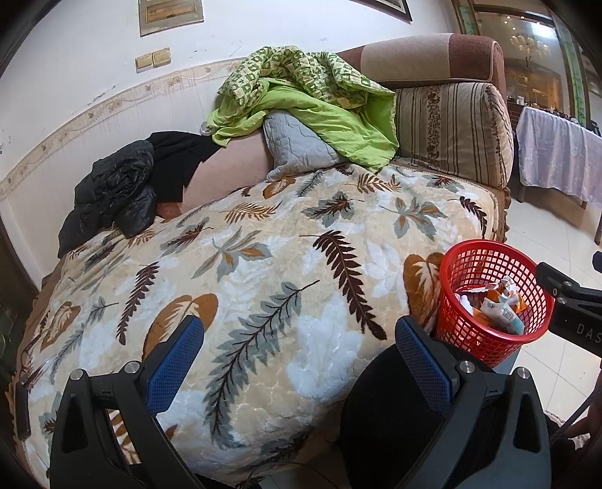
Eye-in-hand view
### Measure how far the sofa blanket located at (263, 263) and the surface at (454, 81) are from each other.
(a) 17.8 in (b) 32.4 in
b

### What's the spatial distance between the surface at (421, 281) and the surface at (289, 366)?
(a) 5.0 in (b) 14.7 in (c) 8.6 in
c

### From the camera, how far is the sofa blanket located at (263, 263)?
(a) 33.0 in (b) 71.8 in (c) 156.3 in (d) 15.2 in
d

